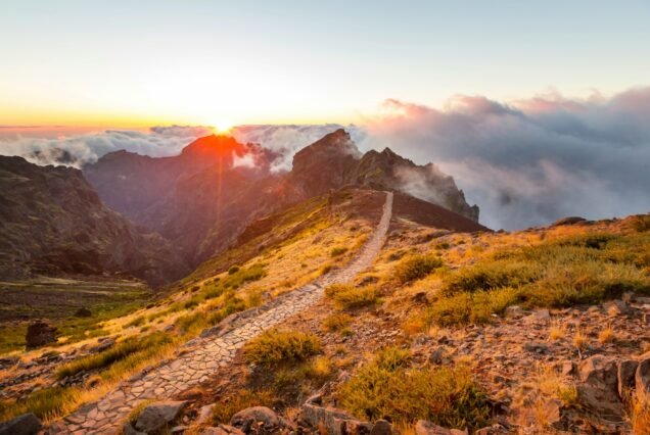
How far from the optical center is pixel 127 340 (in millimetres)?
20172

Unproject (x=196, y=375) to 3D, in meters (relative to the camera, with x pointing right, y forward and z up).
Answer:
(-4.17, 10.88, -5.13)

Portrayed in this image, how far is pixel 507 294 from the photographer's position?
456 inches

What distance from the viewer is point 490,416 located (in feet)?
21.7

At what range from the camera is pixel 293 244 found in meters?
45.9

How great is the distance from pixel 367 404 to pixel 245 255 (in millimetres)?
67481

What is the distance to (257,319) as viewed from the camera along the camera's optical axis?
15.9 meters

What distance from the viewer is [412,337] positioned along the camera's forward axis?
1091 cm

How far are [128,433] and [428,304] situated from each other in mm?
10573

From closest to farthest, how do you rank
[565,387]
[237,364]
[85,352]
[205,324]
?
[565,387] → [237,364] → [205,324] → [85,352]

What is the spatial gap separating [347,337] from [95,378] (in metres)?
9.96

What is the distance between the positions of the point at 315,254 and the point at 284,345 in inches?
842

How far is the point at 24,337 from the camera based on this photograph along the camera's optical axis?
62.2 metres

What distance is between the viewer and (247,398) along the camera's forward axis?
29.2 feet

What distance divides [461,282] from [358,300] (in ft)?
15.2

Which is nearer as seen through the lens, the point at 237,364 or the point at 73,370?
the point at 237,364

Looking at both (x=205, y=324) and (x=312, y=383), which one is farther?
(x=205, y=324)

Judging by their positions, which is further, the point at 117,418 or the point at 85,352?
the point at 85,352

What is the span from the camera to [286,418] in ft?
26.3

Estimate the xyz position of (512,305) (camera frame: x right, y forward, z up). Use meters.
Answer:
(6.22, 11.11, -2.93)

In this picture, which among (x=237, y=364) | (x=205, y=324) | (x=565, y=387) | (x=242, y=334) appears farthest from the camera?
(x=205, y=324)

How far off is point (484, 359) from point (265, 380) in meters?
6.22

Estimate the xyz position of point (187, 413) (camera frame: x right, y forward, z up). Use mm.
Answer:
(-3587, 8742, -5107)
